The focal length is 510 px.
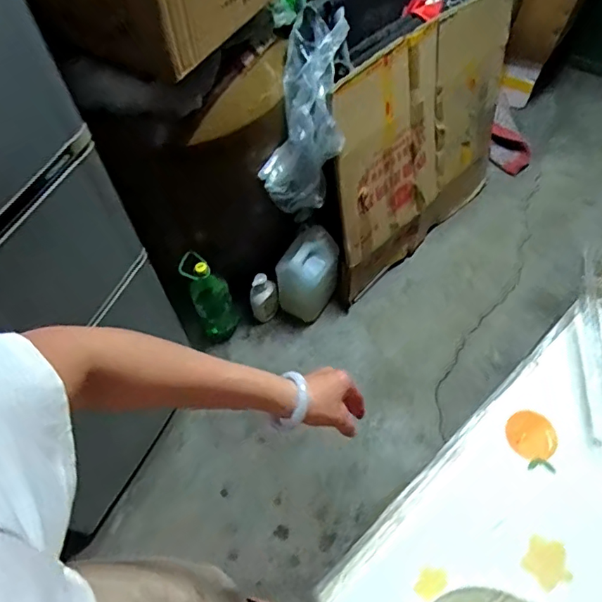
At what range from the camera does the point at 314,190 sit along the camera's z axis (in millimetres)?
1148

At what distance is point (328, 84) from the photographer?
102.7cm

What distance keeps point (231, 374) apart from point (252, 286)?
2.913 ft

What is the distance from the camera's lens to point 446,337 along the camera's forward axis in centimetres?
143.5

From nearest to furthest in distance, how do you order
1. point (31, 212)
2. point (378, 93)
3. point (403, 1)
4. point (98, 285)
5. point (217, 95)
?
point (31, 212) → point (98, 285) → point (217, 95) → point (378, 93) → point (403, 1)

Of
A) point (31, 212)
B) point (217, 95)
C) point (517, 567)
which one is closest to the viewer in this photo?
point (517, 567)

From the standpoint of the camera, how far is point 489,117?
149.1 cm

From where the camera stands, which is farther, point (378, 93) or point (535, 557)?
point (378, 93)

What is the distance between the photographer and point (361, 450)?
4.222 ft

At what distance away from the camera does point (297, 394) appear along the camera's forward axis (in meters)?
0.51

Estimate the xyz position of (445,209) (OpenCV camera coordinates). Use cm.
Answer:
(45.0, -28.6, 159.1)

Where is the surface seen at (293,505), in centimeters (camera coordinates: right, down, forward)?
(-1.8, 49.0, 122.5)

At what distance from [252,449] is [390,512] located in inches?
30.38

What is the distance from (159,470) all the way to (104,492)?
0.13 meters

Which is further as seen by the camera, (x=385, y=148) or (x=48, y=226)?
(x=385, y=148)

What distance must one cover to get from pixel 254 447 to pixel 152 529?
30.8cm

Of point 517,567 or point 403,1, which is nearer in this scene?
point 517,567

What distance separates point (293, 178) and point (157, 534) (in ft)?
2.93

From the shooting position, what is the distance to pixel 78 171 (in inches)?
28.41

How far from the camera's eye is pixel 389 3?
4.296ft

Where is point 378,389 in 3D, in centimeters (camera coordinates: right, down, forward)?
(20.5, 23.7, 135.9)

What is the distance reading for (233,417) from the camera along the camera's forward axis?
4.088ft

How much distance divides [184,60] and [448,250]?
101.5 cm
